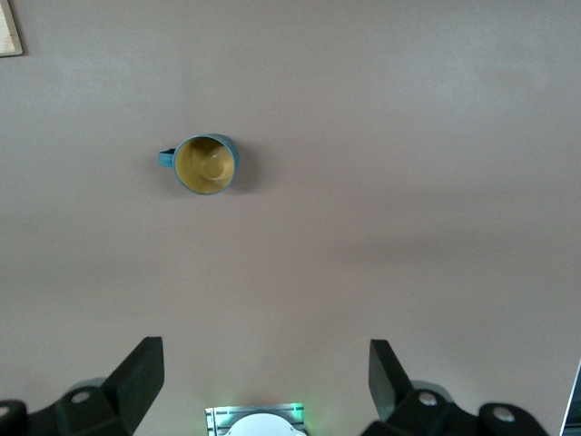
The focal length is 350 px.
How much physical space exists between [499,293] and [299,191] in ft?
1.424

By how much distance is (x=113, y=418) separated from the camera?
0.100 m

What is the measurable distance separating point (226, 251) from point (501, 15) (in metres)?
0.566

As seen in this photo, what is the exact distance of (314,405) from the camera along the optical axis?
71.3cm

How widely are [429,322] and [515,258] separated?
195 mm

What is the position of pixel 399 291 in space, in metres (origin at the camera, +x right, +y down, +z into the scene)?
(0.198, 0.133, 0.648)

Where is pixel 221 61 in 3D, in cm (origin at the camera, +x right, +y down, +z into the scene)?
(-10.7, -23.5, 52.0)

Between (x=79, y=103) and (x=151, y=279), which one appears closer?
(x=79, y=103)

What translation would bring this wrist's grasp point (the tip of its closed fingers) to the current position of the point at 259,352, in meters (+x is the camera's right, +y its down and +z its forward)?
(-0.053, 0.195, 0.505)

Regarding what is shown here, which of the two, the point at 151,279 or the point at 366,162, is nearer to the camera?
the point at 366,162

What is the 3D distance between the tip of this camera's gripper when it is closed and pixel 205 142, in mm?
445

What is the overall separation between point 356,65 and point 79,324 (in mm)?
651

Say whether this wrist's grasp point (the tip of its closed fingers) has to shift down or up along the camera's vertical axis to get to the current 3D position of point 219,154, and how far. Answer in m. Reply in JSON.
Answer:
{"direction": "up", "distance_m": 0.162}

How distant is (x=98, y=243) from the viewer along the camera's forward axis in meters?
0.590

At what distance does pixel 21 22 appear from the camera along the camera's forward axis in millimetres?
491

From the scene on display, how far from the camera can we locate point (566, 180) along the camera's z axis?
0.604 m

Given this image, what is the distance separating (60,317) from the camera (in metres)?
0.624

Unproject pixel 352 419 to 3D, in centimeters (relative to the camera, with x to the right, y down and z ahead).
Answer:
(12.5, 41.7, 72.9)

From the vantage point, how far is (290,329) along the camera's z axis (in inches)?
25.92

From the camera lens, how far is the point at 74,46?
50.3cm

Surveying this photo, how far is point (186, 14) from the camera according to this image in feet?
1.639

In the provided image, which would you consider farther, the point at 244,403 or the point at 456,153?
the point at 244,403

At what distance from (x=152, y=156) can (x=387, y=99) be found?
380 millimetres

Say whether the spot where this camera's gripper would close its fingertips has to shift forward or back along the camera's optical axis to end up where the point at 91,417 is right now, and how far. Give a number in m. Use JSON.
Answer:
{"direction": "back", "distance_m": 0.067}

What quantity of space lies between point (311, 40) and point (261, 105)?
120 mm
